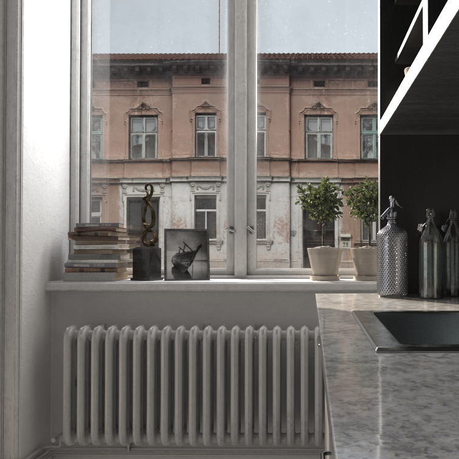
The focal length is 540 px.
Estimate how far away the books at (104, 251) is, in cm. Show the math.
Edge pixels: (73, 251), (127, 251)
Actual size ≈ 27.0 cm
Size in the image = 127 - 73 = 54 px
Distance from the camera = focal length × actual size / size in the image = 540 × 27.0 / 54 = 270.0 cm
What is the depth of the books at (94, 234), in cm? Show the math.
Edge pixels: (68, 234), (127, 233)
Actual size ≈ 29.4 cm
Size in the image = √((127 - 68)² + (234 - 233)²) = 59 px
Distance from the camera = focal length × actual size / size in the image = 540 × 29.4 / 59 = 269.1 cm
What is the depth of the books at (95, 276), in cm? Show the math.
Edge pixels: (62, 277), (127, 275)
Actual size ≈ 32.1 cm
Size in the image = √((127 - 62)² + (277 - 275)²) = 65 px
Distance from the camera = focal length × actual size / size in the image = 540 × 32.1 / 65 = 266.7 cm
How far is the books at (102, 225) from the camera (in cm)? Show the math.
Edge pixels: (75, 225), (123, 225)
Actual size ≈ 24.0 cm
Size in the image = 123 - 75 = 48 px
Distance from the camera = focal length × actual size / size in the image = 540 × 24.0 / 48 = 270.0 cm
